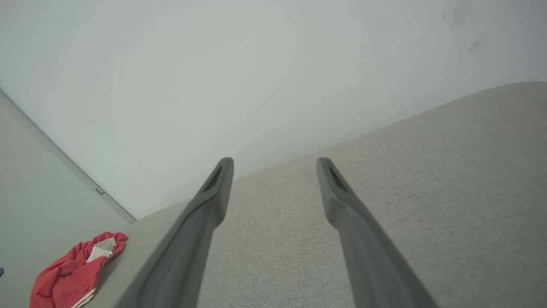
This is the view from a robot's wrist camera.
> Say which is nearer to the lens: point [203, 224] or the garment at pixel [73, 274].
point [203, 224]
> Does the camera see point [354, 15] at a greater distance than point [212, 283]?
yes
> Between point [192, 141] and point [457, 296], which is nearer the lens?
point [457, 296]
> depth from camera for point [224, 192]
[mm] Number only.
89
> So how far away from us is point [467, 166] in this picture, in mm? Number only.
243
